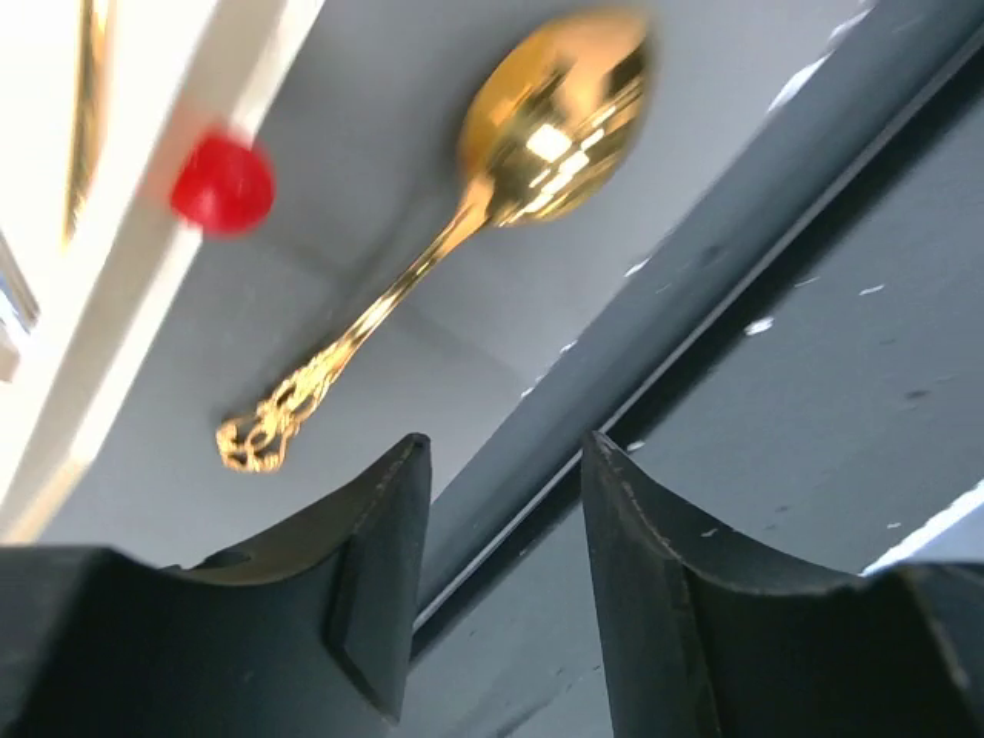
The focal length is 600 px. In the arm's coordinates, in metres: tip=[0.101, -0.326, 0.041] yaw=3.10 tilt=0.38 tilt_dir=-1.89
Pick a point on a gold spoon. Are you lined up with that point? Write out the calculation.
Gold spoon: at (551, 122)
Spot straight below the gripper: (492, 381)
Offset right in the picture ≈ 0.013 m
Offset up in the picture ≈ 0.073 m
Picture right, in the arm's axes = (cos(yaw), sin(yaw)) = (cos(3.10), sin(3.10)) = (-0.999, 0.042)
Picture up, in the arm's axes = (-sin(yaw), cos(yaw)) = (-0.042, -0.999)
Move = offset right * picture right + offset up * picture up = 0.013 * (-0.999, 0.042) + 0.073 * (-0.042, -0.999) = (-0.016, -0.072) m
Goal = tip + move = (0.101, -0.326) + (-0.016, -0.072) = (0.085, -0.398) m
Length of the move = sqrt((-0.016)^2 + (-0.072)^2) = 0.074 m
Lined up (within 0.02 m)? 0.074 >= 0.02, so no
